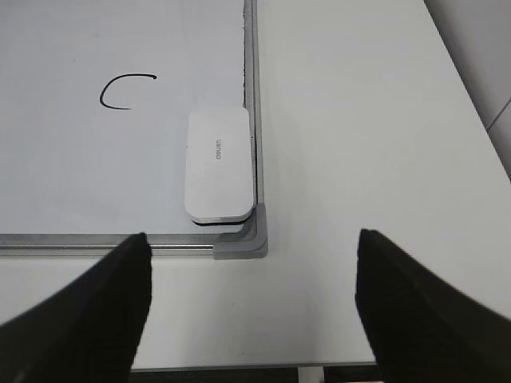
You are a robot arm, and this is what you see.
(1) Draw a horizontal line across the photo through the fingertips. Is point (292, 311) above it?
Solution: no
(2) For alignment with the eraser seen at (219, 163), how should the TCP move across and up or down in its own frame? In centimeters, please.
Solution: left 2.6cm; down 5.9cm
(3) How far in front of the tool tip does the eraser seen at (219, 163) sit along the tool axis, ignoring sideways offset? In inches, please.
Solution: 8.7in
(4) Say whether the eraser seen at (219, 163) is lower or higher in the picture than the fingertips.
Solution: higher
